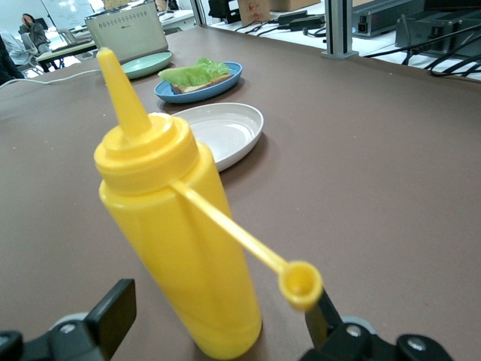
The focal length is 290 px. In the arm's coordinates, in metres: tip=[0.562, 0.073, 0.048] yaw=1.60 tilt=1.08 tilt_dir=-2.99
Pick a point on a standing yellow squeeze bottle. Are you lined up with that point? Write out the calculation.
Standing yellow squeeze bottle: at (181, 248)
Where the gripper would land, going straight down: (223, 287)
Offset right in the picture ≈ -0.002 m
Offset up in the picture ≈ -0.019 m (as if seen from straight overhead; perspective puts the point's pixel above the landing spot)
Picture right, in the arm's axes = (cos(yaw), sin(yaw)) = (cos(1.60), sin(1.60)) = (-0.029, 1.000)
Picture up, in the arm's axes = (-sin(yaw), cos(yaw)) = (-1.000, -0.029)
Move = offset right * picture right + offset up * picture up = -0.002 * (-0.029, 1.000) + (-0.019) * (-1.000, -0.029) = (0.019, -0.001) m
Target = tip + move = (0.562, 0.073) + (0.019, -0.001) = (0.581, 0.072) m
Length of the move = sqrt(0.019^2 + (-0.001)^2) = 0.019 m
Lined up (within 0.02 m)? 0.019 < 0.02, so yes
